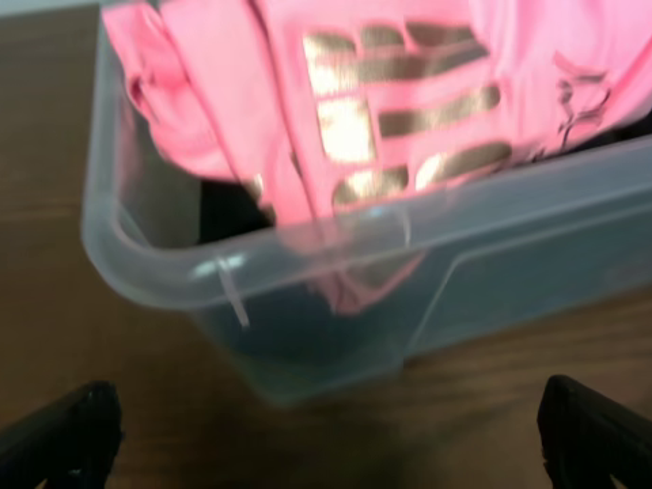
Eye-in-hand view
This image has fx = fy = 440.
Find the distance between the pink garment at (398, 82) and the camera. Approx. 5 inches
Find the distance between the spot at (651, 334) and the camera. Approx. 9 inches
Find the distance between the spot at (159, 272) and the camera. Approx. 4 inches
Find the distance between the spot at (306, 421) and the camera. Approx. 8 inches
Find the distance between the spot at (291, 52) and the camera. Approx. 5 inches
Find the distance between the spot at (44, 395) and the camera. Approx. 8 inches
